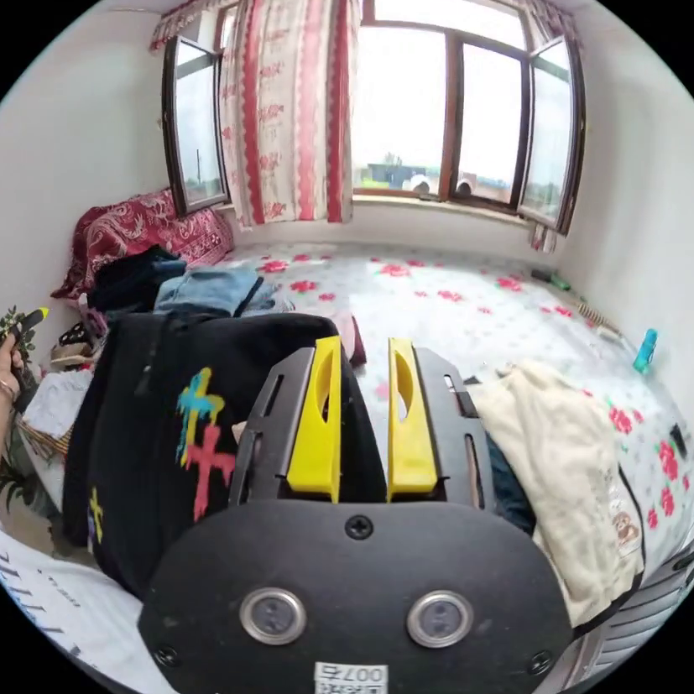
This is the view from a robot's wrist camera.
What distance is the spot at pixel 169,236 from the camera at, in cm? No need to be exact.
116 cm
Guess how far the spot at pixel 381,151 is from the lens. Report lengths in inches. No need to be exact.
54 in
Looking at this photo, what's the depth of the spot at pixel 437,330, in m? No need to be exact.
0.90 m
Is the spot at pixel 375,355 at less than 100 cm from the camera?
yes
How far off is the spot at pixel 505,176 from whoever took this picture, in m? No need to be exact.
1.30 m
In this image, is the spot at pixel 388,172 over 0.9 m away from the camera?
yes
